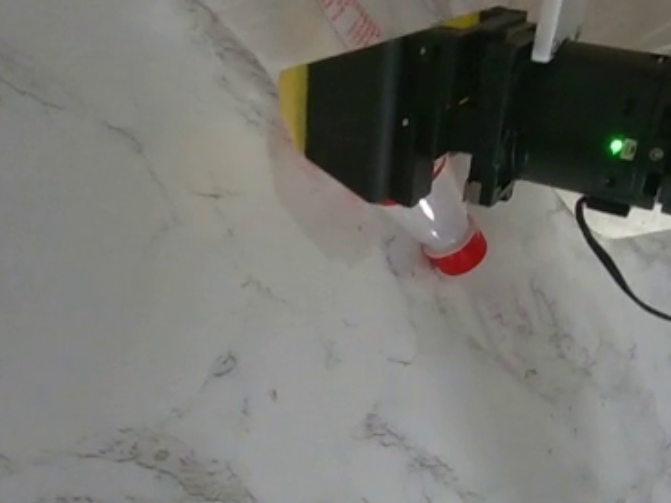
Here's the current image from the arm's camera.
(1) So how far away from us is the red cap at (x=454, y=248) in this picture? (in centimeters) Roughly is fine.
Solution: Looking through the camera, the red cap at (x=454, y=248) is about 37 cm away.
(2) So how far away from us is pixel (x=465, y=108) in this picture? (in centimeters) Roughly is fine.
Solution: Looking through the camera, pixel (x=465, y=108) is about 25 cm away.
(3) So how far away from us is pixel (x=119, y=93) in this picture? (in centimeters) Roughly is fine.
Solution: Looking through the camera, pixel (x=119, y=93) is about 28 cm away.
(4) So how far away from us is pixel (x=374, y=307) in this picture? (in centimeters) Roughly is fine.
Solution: Looking through the camera, pixel (x=374, y=307) is about 35 cm away.
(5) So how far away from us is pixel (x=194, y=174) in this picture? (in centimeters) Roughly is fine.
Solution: Looking through the camera, pixel (x=194, y=174) is about 30 cm away.
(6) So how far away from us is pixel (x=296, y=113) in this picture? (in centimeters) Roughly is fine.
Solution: Looking through the camera, pixel (x=296, y=113) is about 27 cm away.
